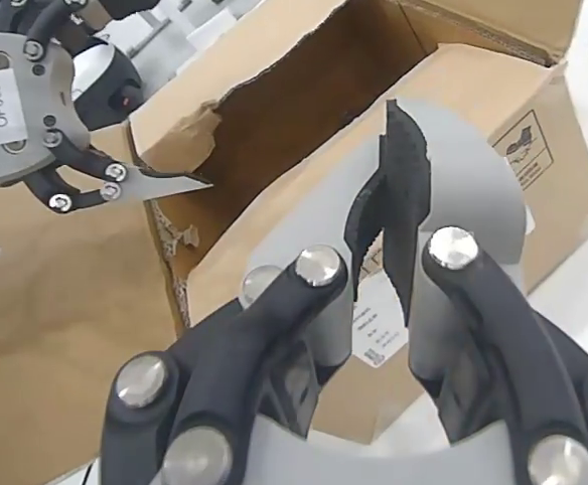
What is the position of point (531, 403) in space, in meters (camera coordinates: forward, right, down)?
(0.064, 0.031, 0.022)

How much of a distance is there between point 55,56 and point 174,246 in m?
0.15

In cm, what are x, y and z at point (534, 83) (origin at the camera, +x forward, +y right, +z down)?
(20.6, 11.2, -7.4)

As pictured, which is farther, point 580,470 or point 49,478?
point 49,478

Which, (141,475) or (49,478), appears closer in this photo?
(141,475)

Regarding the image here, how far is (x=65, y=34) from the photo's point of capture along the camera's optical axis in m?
0.26

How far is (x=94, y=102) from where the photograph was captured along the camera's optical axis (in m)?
2.20

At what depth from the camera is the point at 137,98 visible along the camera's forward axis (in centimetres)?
232.4

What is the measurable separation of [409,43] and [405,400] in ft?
0.87

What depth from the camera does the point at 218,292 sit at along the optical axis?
28.1 cm

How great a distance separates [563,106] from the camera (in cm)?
21.9

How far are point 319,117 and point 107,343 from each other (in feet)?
0.98

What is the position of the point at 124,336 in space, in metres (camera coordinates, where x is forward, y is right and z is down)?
(0.303, -0.091, 0.049)

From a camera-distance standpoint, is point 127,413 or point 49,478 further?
point 49,478

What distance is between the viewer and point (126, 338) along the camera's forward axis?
0.30m

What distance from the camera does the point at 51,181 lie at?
0.884ft

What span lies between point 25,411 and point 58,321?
0.178 ft

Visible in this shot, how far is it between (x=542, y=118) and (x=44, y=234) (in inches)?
13.25

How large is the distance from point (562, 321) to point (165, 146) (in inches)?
12.45

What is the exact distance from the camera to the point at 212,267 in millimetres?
296

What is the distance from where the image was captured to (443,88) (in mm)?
255
